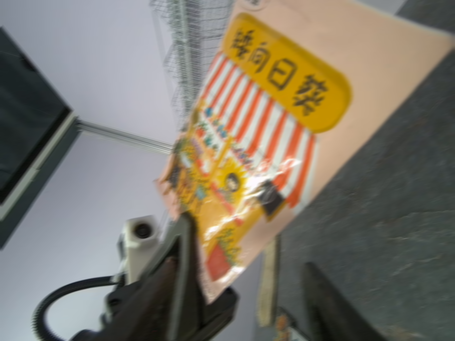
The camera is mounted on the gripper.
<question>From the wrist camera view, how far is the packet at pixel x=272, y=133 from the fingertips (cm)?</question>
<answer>About 6.7 cm straight-line.</answer>
